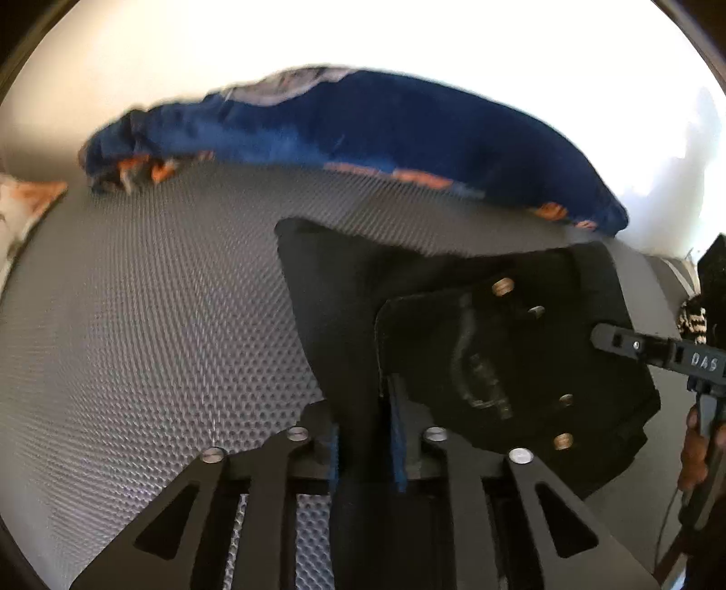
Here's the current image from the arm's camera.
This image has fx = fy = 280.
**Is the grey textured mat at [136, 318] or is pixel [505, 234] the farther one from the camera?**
pixel [505, 234]

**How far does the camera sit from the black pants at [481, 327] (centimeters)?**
15.4 centimeters

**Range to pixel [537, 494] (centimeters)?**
5.0 centimeters

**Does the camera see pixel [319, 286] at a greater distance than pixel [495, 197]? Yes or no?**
no

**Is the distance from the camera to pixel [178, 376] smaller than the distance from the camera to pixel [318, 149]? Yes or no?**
yes

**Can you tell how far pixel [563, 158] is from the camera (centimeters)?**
24.0 centimeters

